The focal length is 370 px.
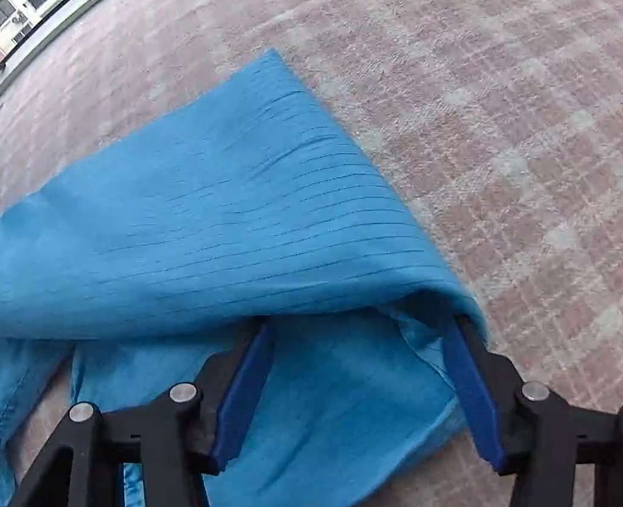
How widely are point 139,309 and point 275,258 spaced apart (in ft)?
0.184

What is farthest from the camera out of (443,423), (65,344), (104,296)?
(65,344)

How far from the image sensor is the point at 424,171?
0.141m

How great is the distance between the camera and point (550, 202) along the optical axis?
12.3 centimetres

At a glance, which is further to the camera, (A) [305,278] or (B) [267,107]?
(B) [267,107]

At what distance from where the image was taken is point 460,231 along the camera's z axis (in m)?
0.130

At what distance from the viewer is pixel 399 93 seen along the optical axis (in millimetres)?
155

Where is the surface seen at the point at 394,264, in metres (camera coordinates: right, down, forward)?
(0.023, 0.003, 0.102)

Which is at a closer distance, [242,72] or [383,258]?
[383,258]

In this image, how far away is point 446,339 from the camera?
0.341 feet

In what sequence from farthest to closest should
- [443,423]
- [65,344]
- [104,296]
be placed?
[65,344]
[104,296]
[443,423]

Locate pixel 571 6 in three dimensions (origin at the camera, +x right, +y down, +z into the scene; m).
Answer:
(0.152, -0.147, 0.143)

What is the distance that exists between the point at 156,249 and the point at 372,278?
0.271 ft

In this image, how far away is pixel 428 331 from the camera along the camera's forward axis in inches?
4.37

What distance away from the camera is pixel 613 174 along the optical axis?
11.6cm

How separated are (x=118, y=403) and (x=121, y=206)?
0.087 metres

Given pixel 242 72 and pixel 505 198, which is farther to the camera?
pixel 242 72

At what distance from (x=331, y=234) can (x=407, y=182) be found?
1.96 inches

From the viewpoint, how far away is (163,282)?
0.122m

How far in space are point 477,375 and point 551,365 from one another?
51 millimetres

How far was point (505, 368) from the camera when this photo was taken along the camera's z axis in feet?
0.269

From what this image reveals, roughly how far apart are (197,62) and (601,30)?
0.814 feet

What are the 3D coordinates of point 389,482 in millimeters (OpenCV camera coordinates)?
(24, 81, 110)
